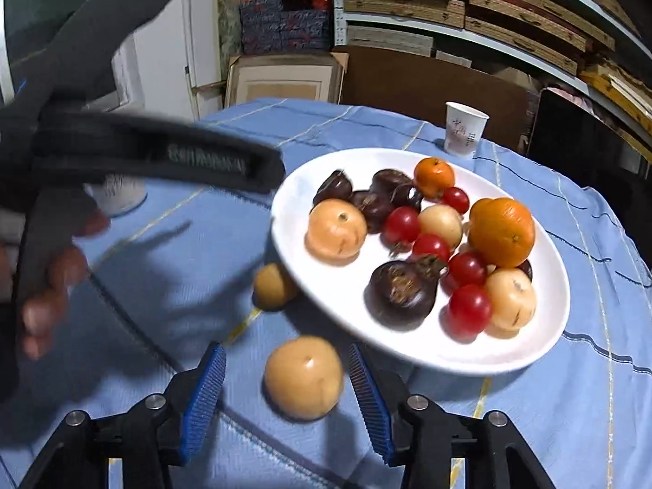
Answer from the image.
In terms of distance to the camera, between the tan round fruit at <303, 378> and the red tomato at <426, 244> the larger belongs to the red tomato.
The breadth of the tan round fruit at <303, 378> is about 38 millimeters.
